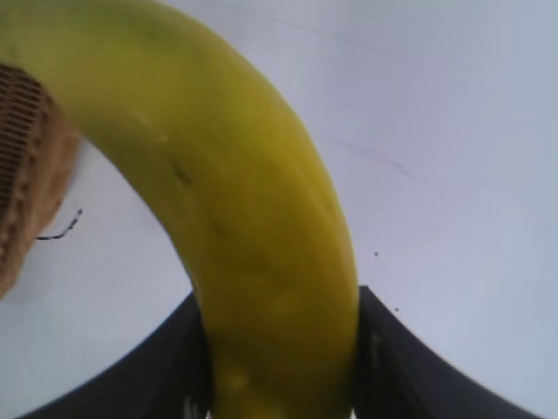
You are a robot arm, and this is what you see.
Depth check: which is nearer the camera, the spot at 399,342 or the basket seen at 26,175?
spot at 399,342
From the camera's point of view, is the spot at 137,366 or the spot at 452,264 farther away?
spot at 452,264
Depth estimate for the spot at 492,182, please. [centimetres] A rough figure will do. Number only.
34
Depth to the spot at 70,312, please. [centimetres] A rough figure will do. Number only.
33
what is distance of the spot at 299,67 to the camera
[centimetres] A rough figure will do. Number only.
33
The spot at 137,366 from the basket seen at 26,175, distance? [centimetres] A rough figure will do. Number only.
21
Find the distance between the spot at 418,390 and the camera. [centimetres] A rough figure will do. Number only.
7
